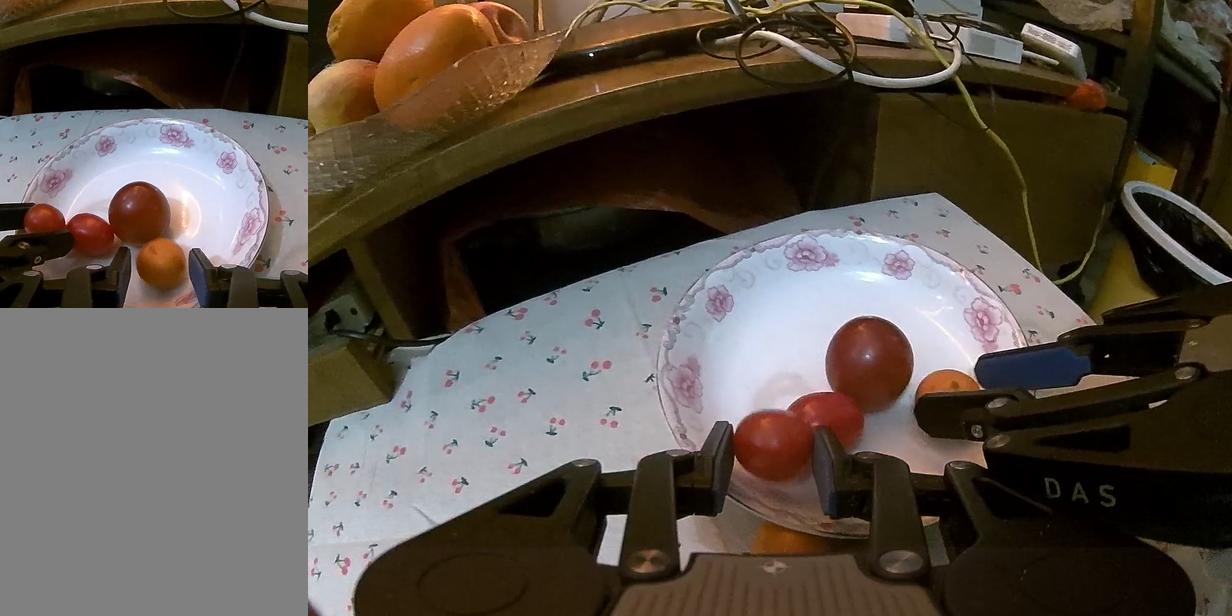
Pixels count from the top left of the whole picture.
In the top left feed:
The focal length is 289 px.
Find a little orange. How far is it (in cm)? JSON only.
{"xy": [161, 263], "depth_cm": 16.5}
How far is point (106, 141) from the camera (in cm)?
25.7
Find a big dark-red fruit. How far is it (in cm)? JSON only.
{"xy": [139, 212], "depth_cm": 18.1}
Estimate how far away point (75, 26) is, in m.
0.25
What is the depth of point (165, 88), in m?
0.34
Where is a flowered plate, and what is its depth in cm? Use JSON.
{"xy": [251, 179], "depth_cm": 20.0}
